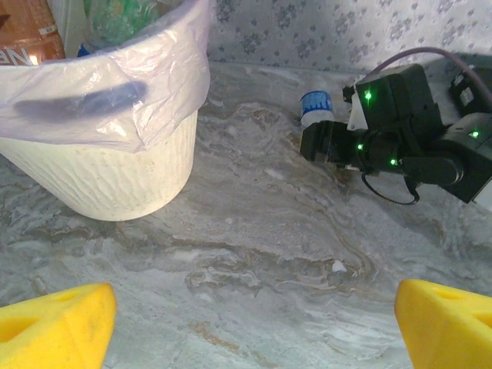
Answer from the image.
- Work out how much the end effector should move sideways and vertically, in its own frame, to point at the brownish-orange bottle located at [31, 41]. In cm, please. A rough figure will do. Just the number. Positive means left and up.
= [+16, +7]
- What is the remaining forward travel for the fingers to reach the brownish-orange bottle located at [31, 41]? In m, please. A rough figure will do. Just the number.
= 0.16
